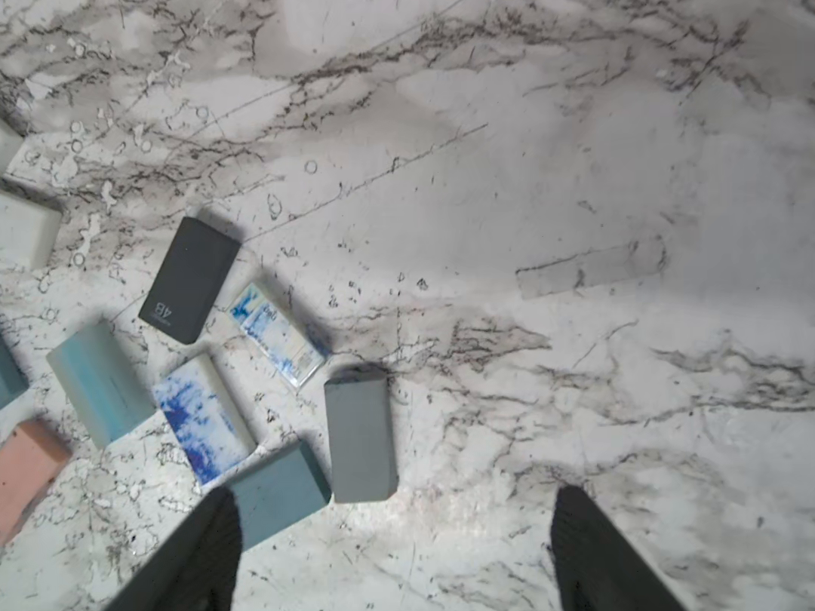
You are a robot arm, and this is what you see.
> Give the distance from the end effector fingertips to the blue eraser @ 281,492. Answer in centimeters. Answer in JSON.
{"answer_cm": 12.9}
